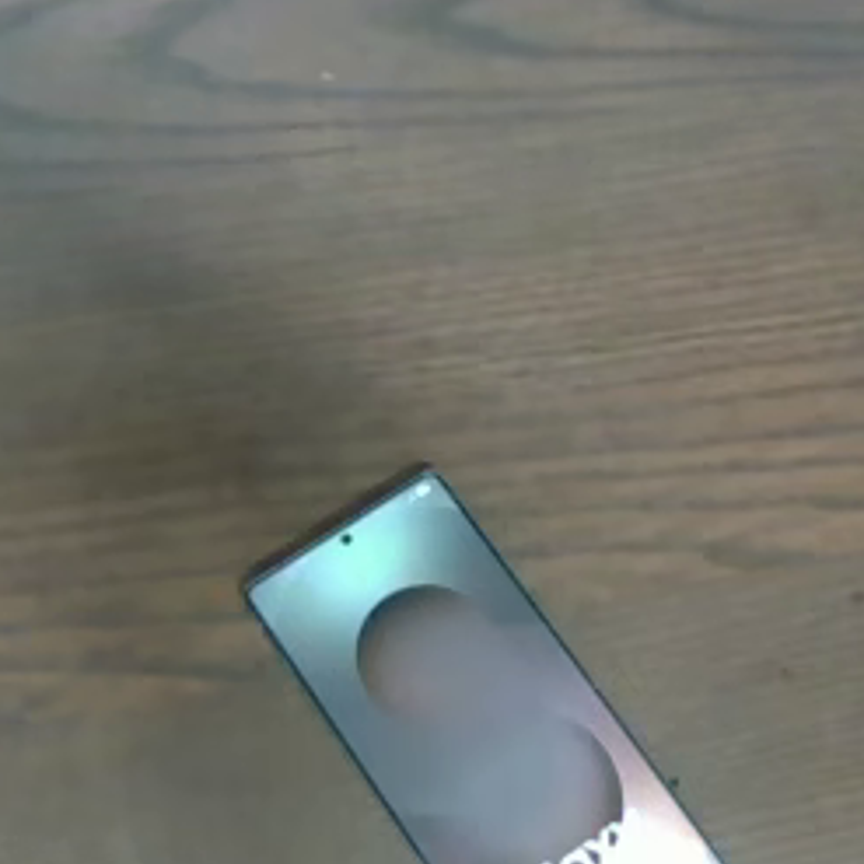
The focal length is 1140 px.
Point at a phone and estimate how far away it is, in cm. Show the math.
Pixel: (564, 851)
Edge pixels: (389, 808), (586, 675)
Size in pixels = sqrt((586 - 389)^2 + (808 - 675)^2) = 238 px
Real size: about 7.4 cm
Depth = focal length * real size / size in pixels = 1140 * 7.4 / 238 = 35.4 cm
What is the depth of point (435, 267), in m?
0.41
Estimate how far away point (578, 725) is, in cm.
35.4
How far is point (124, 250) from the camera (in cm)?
40.9
